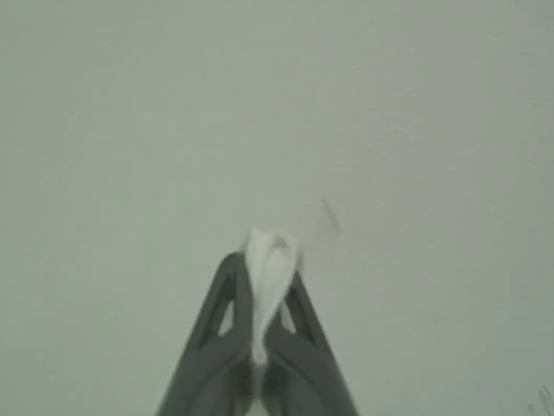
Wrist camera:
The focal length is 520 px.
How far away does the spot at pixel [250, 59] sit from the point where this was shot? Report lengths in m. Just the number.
0.18
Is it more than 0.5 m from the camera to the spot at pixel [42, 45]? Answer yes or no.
No
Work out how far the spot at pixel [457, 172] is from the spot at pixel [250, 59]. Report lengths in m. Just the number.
0.09
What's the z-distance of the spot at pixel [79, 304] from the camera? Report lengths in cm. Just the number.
18
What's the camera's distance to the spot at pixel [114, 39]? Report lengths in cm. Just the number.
19
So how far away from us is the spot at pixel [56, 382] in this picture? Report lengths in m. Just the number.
0.19
